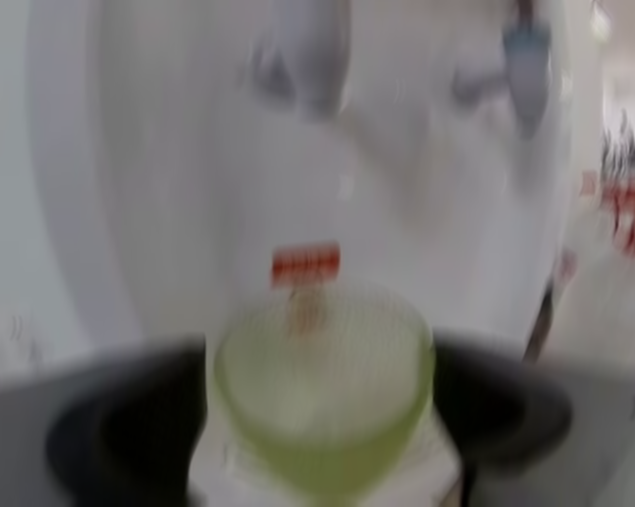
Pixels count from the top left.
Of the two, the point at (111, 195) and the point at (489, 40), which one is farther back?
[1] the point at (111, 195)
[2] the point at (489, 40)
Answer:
[2] the point at (489, 40)
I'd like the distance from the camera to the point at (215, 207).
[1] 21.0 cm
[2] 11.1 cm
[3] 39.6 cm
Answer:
[2] 11.1 cm
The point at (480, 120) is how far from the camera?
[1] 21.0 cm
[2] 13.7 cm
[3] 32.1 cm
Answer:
[2] 13.7 cm
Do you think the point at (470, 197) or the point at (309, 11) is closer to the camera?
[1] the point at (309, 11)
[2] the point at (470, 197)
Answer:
[1] the point at (309, 11)
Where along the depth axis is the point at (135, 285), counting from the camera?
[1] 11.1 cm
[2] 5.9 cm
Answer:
[1] 11.1 cm
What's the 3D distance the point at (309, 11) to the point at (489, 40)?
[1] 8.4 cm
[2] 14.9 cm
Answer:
[2] 14.9 cm
